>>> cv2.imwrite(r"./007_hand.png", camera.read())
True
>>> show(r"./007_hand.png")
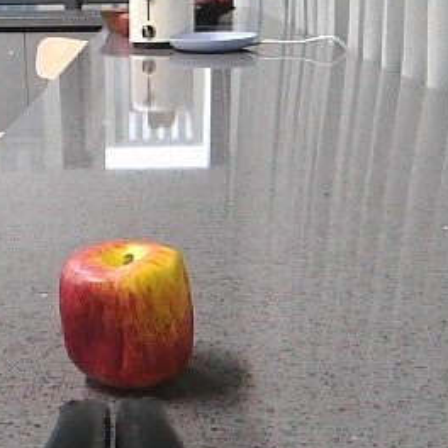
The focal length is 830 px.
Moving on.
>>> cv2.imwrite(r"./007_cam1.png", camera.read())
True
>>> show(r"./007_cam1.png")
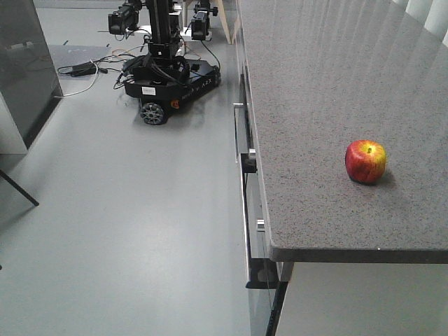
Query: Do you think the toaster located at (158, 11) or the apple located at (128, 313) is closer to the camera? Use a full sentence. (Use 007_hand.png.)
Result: In the comparison between the toaster located at (158, 11) and the apple located at (128, 313), the closer to the camera is the apple.
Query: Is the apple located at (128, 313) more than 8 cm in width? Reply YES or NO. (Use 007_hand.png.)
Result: NO
